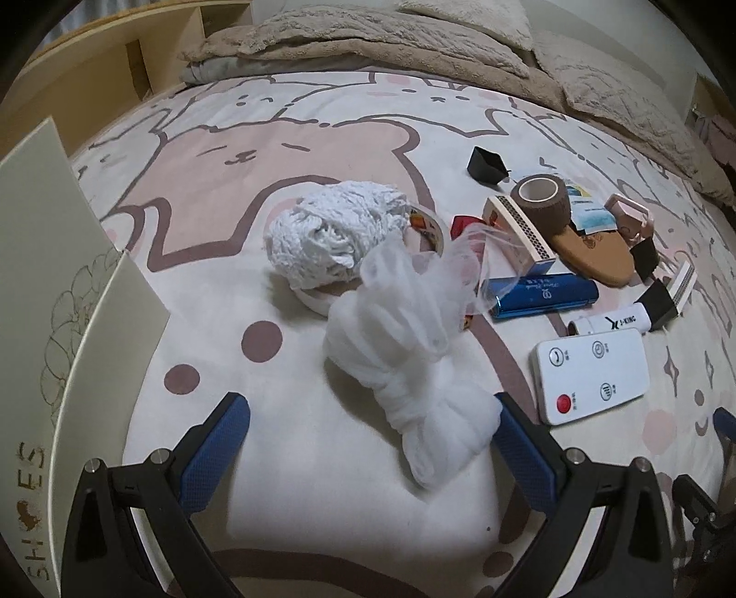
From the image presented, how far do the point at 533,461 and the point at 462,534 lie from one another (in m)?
0.040

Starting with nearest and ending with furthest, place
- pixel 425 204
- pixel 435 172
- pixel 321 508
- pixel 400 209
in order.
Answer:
pixel 321 508 → pixel 400 209 → pixel 425 204 → pixel 435 172

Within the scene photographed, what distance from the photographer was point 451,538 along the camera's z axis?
0.248 ft

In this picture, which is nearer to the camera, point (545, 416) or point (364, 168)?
point (545, 416)

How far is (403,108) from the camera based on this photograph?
11.51 inches

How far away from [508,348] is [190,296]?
167 mm

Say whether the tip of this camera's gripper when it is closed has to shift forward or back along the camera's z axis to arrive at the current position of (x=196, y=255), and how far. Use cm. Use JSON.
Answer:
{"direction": "forward", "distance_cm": 2.1}

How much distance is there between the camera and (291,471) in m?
0.090

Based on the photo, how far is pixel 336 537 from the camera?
76mm

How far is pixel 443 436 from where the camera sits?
78 mm

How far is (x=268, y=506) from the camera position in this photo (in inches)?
3.20

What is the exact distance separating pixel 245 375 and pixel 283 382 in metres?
0.017

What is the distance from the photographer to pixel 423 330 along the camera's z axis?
0.247ft

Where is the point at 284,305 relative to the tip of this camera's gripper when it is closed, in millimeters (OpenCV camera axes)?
(-39, -40, 3)

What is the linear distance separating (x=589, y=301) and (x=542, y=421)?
0.270 feet

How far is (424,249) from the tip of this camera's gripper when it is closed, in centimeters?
8.1

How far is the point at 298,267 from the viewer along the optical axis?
0.355ft

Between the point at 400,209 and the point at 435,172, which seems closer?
the point at 400,209

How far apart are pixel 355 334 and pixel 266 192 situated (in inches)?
6.29

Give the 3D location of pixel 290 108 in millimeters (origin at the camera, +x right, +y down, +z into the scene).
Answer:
(-98, -272, 289)

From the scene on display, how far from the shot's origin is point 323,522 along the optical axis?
0.079 metres

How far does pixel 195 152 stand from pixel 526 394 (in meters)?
0.359

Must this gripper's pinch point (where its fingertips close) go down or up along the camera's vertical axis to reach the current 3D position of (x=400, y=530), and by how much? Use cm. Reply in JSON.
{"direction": "down", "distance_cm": 4.2}

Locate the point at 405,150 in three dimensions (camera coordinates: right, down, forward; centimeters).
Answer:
(3.7, -15.2, 22.8)

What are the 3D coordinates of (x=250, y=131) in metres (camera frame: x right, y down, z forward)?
(-0.132, -0.211, 0.254)

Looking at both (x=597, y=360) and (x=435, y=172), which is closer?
(x=597, y=360)

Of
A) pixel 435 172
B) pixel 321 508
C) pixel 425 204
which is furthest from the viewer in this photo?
pixel 435 172
